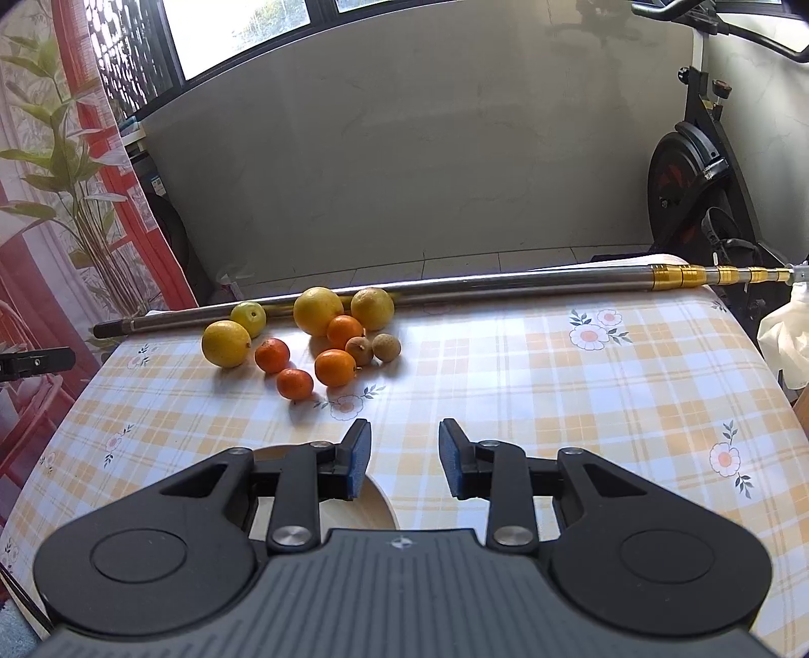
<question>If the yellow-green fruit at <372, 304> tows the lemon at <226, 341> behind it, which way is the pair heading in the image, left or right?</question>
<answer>right</answer>
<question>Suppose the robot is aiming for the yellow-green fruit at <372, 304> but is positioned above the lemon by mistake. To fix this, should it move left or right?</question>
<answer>right</answer>
